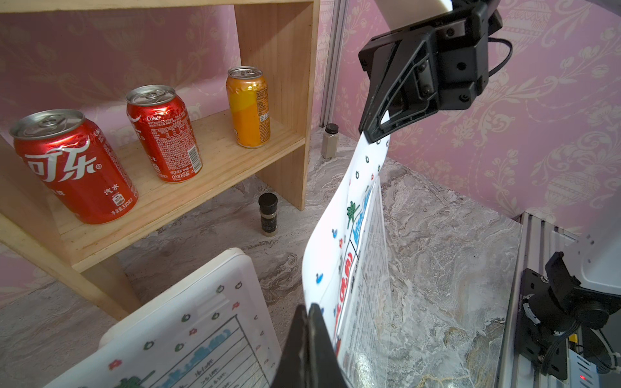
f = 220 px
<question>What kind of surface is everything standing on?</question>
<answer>A grey marble-patterned surface</answer>
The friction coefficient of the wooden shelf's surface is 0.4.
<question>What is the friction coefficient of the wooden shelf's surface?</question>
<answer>0.4</answer>
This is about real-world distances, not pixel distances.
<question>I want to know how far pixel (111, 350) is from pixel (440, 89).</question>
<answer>about 11.4in</answer>
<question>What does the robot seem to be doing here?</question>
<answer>A black gripper seems to be lifting or turning a white printed sheet by its edge.</answer>
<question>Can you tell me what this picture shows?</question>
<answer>A black robotic gripper holds the edge of a white printed sheet beside a wooden shelf with drink cans, in front of pink patterned walls.</answer>
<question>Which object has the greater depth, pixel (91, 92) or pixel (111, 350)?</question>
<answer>pixel (91, 92)</answer>
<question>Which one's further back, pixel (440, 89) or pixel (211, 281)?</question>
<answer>pixel (440, 89)</answer>
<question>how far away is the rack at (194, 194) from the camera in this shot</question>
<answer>about 12.4in</answer>
